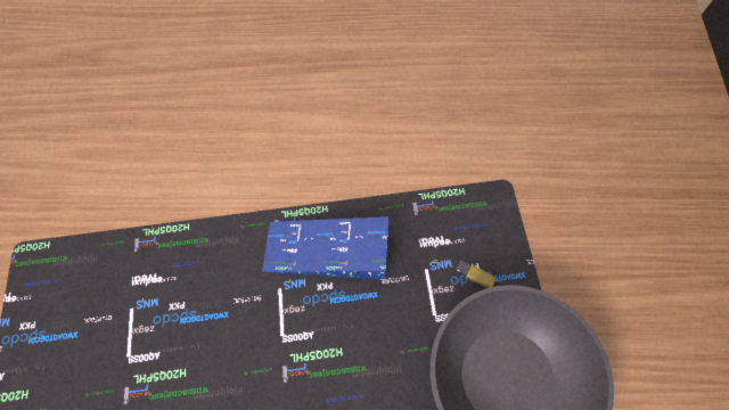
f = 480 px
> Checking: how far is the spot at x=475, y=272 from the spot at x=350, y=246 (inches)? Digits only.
5.1
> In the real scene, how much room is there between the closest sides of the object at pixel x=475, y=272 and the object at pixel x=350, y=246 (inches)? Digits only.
2.8
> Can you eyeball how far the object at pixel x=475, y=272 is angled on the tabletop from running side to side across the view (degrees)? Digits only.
30
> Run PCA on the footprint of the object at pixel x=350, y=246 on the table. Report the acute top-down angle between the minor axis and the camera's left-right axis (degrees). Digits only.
81
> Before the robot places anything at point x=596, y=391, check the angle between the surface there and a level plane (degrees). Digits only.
68
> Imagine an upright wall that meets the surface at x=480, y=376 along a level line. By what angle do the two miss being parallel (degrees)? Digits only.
90
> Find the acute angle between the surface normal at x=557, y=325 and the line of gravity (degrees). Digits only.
55
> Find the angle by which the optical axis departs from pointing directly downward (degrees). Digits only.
23
